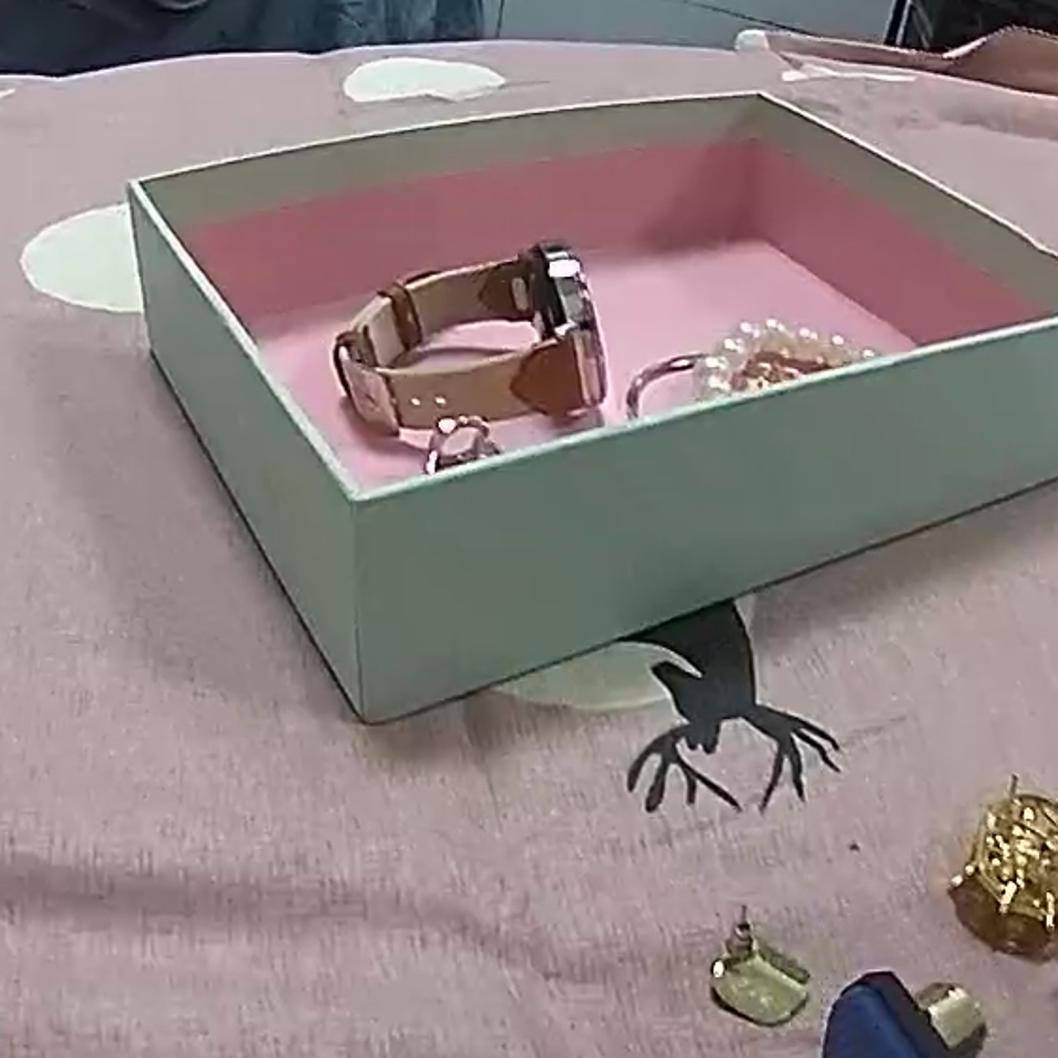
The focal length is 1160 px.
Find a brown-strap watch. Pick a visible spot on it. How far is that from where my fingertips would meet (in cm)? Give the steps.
Where the fingertips would meet: at (394, 965), depth ≈ 13.1 cm
Brown-strap watch: at (561, 379), depth ≈ 24.6 cm
Ahead = object depth - fingertip depth = 24.6 - 13.1 = 11.5 cm
Right of the fingertips ≈ 3.6 cm
Down from the fingertips ≈ -9.7 cm
Distance = sqrt(ahead^2 + right^2 + down^2) = sqrt(11.5^2 + 3.6^2 + (-9.7)^2) = 15.5 cm
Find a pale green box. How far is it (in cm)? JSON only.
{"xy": [509, 565], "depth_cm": 18.9}
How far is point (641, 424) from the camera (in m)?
0.180
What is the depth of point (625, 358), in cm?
29.0
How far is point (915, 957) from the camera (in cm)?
16.0
